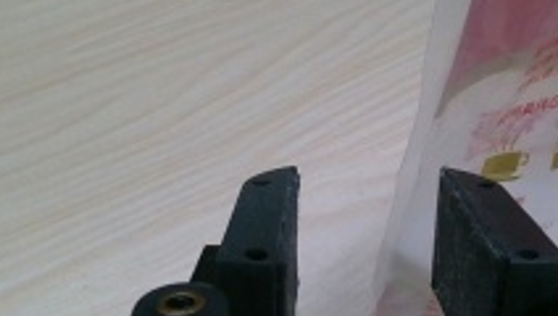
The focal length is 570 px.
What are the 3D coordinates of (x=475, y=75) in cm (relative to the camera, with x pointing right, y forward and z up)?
(3.7, 10.8, 1.6)

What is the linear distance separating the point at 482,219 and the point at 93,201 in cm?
21.7

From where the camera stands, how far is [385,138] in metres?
0.29

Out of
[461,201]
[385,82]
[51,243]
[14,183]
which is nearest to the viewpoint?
[461,201]

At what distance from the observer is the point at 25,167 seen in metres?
0.28

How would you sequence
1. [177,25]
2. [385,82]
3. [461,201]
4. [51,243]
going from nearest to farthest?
[461,201]
[51,243]
[385,82]
[177,25]

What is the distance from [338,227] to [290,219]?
0.16 m

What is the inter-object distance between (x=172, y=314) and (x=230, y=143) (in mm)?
221

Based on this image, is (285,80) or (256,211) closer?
(256,211)

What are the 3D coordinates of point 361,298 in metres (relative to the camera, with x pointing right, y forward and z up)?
(0.035, 0.233, -0.059)

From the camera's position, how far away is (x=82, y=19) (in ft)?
1.18

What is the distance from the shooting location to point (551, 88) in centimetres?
11.6

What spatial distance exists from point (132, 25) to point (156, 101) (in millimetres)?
70

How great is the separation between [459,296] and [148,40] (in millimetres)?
290

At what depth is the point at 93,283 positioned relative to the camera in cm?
24.1

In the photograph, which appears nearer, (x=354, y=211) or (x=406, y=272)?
(x=406, y=272)

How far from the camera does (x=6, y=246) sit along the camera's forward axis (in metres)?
0.25

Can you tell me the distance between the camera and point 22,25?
357 millimetres

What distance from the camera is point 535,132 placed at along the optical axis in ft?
0.41

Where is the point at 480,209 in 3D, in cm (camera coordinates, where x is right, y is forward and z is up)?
(3.3, 9.1, -0.8)

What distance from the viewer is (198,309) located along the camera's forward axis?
7.4 centimetres

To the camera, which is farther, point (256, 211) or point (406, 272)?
point (406, 272)

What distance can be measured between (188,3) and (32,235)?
18.0 cm
